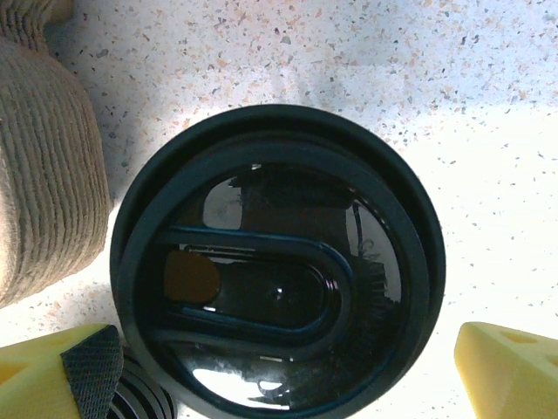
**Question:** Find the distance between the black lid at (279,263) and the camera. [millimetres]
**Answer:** 89 mm.

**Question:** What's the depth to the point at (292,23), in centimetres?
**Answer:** 18.2 cm.

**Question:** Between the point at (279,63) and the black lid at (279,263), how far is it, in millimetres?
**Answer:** 135 mm.

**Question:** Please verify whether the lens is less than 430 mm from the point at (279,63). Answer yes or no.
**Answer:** Yes.

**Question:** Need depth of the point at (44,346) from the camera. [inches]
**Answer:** 3.0 in.

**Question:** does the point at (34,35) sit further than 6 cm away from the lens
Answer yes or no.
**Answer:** Yes.

